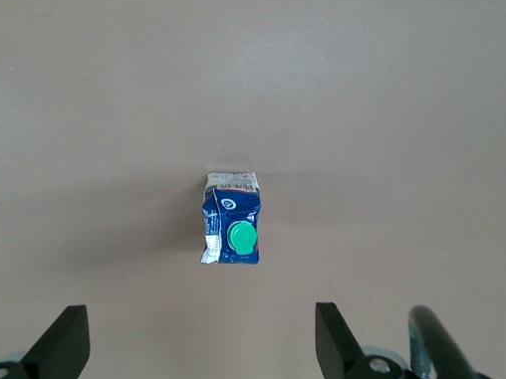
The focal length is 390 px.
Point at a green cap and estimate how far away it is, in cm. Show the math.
Pixel: (241, 233)
Endpoints: (242, 221), (242, 255)
Size in the image = 255 - 221 = 34 px
Physical size ≈ 3.7 cm
Distance from the camera = focal length * physical size / size in the image = 390 * 3.7 / 34 = 42.4 cm
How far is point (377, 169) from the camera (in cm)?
61.4
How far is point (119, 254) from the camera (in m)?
0.636
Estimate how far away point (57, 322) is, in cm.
14.2
